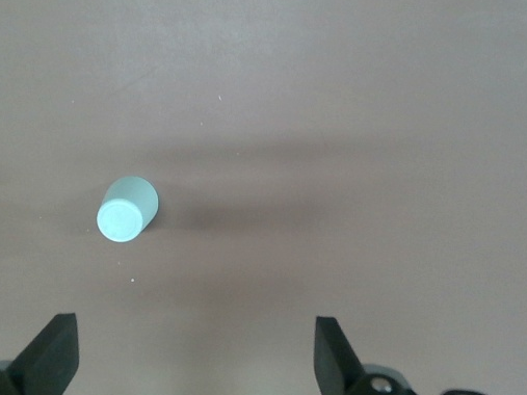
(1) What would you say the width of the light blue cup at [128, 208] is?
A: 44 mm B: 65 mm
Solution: B: 65 mm
